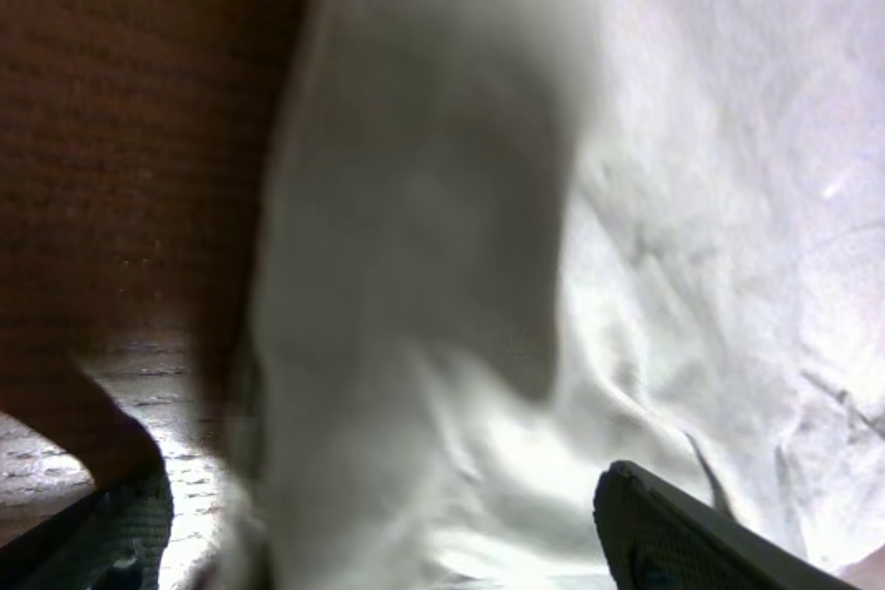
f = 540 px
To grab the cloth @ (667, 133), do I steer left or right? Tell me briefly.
I'd say right.

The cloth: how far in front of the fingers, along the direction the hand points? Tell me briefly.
Approximately 0.073 m.

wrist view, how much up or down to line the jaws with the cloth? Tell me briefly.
The cloth is 0.050 m up.

